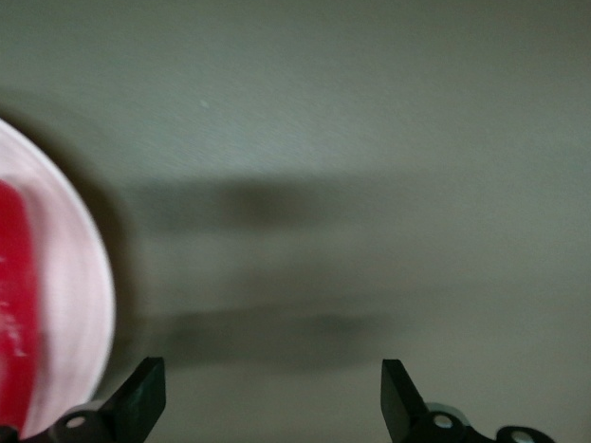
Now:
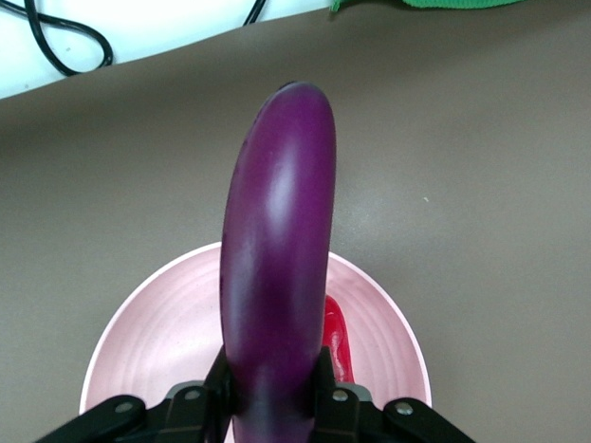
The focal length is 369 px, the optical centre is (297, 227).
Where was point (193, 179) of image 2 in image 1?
out of view
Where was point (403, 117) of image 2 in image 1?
out of view
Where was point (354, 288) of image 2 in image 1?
[55, 188]
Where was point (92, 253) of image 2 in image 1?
out of view
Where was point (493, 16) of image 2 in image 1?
out of view
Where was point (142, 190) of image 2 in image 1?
out of view
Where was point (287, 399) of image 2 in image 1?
moved
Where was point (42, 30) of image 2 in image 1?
out of view
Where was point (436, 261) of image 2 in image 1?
[198, 186]
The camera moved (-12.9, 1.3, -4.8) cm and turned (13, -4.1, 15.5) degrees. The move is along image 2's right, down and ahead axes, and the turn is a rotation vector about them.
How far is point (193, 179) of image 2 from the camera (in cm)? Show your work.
In image 1: out of view, so can't triangulate
Depth by eye ≈ 24.2 cm
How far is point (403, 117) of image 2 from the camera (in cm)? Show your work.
In image 1: out of view, so can't triangulate
Depth by eye ≈ 25.4 cm
